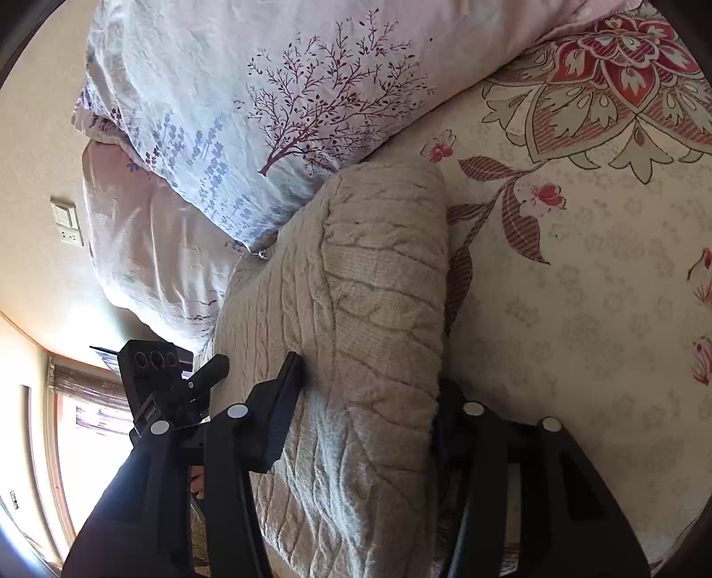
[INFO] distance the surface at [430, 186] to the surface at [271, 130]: 118 mm
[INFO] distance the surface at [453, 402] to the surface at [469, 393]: 21 mm
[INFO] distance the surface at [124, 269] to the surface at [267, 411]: 439 mm
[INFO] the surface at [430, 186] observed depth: 107 mm
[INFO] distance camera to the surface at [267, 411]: 80 mm
